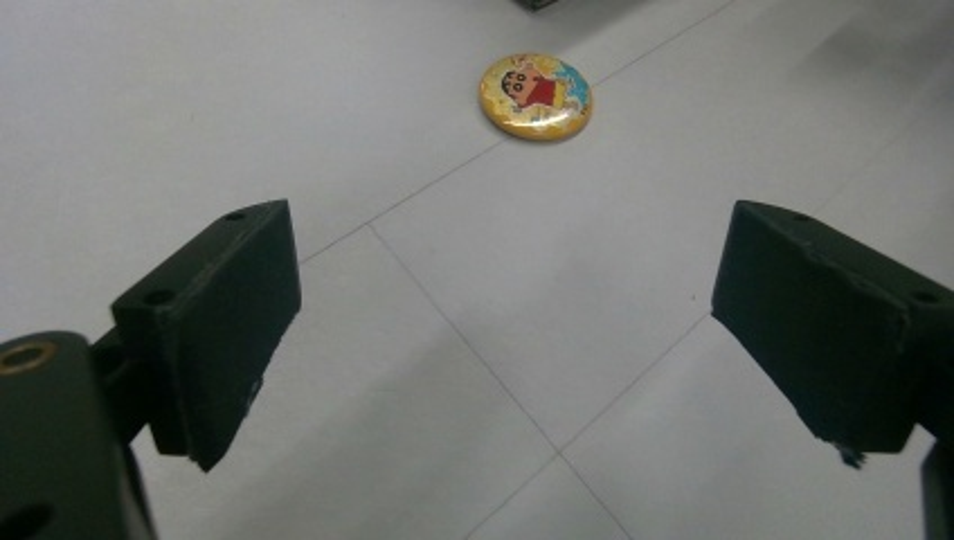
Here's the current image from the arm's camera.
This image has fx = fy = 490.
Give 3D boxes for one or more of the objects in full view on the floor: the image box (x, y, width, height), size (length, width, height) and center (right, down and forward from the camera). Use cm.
- black plastic object: [112, 200, 187, 270], [5.0, 1.5, 7.0], [-4.5, 1.7, 10.3] cm

